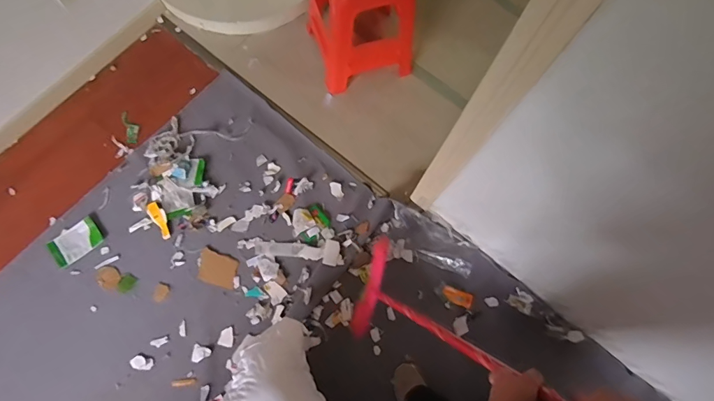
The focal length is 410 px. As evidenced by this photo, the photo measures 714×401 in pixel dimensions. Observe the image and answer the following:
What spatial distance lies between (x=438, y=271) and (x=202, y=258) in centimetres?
85.0

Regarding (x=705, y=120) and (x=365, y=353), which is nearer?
(x=705, y=120)

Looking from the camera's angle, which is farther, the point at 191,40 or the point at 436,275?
the point at 191,40

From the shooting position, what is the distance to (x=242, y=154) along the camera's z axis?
5.182ft

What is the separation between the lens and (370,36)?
67.76 inches

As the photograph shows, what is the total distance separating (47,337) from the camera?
4.488ft

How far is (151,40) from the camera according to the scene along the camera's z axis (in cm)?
167.5

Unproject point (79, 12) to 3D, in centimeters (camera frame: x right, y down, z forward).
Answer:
(-97.5, -66.3, 143.4)

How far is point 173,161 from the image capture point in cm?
154.1

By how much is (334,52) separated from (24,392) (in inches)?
61.51

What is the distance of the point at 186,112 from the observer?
5.294 feet

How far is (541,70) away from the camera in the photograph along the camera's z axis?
0.653 metres

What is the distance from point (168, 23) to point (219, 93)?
38.1 centimetres

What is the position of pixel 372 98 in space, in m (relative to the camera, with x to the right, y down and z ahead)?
(0.061, -0.418, 1.663)

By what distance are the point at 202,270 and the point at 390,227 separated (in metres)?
0.697

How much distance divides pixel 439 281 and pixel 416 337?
211 millimetres

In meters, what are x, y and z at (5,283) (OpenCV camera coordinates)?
(-1.196, 0.284, 1.384)

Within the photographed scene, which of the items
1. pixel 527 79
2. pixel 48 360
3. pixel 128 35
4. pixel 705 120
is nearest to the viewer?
pixel 705 120

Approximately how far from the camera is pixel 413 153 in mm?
1683

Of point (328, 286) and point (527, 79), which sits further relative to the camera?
point (328, 286)

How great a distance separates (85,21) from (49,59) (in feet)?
0.689

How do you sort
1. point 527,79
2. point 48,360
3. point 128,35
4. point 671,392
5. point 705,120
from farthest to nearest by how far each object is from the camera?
point 128,35, point 48,360, point 671,392, point 527,79, point 705,120

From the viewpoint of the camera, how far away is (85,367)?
1354 mm
